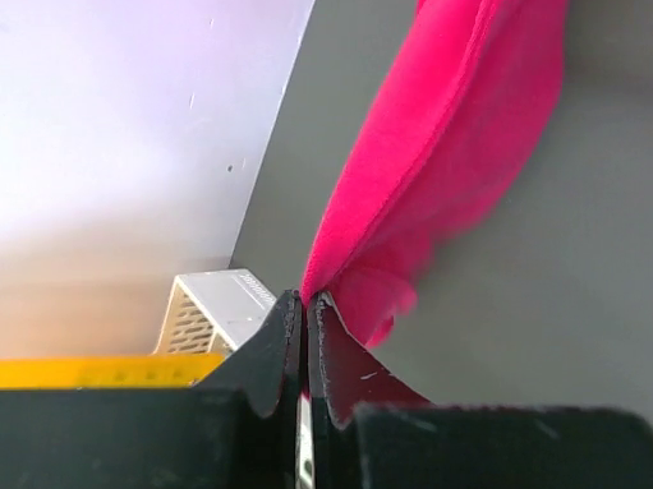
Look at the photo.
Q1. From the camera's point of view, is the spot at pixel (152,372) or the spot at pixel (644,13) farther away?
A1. That would be the spot at pixel (152,372).

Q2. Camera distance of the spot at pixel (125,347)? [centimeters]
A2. Roughly 54.0 cm.

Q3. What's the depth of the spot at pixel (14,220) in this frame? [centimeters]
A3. It's 39.3 cm away.

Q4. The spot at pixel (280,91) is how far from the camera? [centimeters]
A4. That's 49.9 cm.

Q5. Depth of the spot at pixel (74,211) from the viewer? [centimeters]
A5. 42.4 cm or so.

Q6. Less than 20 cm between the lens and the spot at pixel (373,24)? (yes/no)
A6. No

